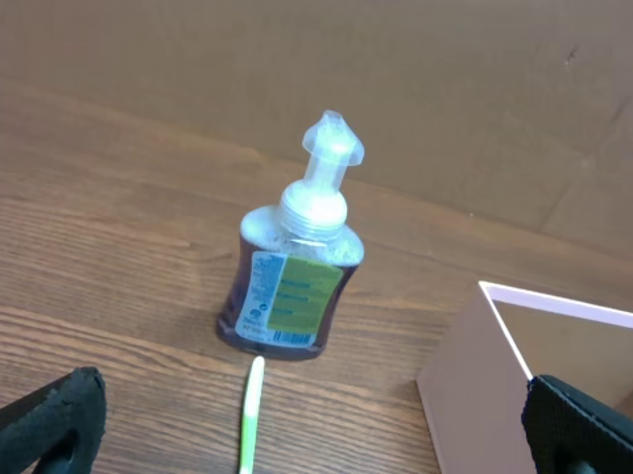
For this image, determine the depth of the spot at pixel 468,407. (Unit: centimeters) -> about 25.1 centimeters
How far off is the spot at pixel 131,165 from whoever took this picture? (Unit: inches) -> about 18.8 inches
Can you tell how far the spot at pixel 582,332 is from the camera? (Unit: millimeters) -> about 303 millimeters
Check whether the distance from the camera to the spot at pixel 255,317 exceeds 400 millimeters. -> no
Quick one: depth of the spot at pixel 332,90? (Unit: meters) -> about 0.553 meters
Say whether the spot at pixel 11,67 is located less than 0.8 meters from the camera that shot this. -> yes
